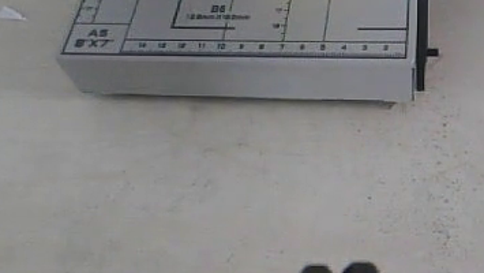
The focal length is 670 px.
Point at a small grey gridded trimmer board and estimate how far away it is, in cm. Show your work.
Location: (311, 37)
Opposite edges: (67, 38), (424, 38)
Size in the image = 424 - 67 = 357 px
True size ≈ 17.9 cm
Depth = focal length · true size / size in the image = 670 · 17.9 / 357 = 33.6 cm
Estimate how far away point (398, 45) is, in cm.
31.6
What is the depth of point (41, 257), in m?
0.319
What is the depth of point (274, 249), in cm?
30.9
